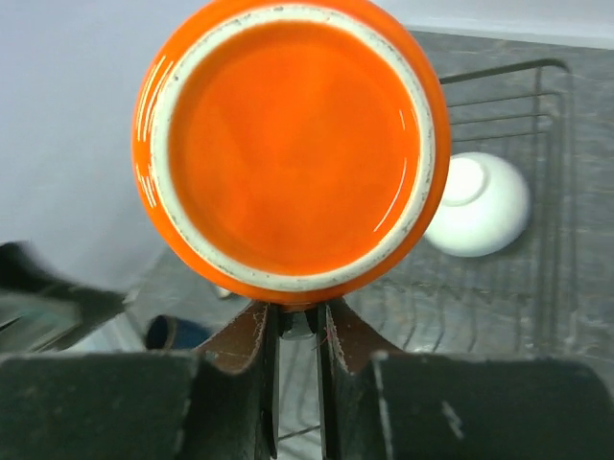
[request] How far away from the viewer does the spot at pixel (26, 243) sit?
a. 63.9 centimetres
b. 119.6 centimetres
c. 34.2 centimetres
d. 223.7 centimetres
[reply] a.
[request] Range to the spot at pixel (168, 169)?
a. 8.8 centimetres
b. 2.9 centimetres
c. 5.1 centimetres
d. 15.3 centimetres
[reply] a.
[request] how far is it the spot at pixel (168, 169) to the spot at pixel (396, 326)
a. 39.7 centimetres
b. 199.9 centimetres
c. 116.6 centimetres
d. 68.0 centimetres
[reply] a.
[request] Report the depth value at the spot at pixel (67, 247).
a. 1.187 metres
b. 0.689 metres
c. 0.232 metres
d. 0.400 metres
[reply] b.
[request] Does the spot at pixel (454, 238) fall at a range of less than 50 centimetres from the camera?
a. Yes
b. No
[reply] a.
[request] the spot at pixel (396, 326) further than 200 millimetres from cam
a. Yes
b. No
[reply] a.
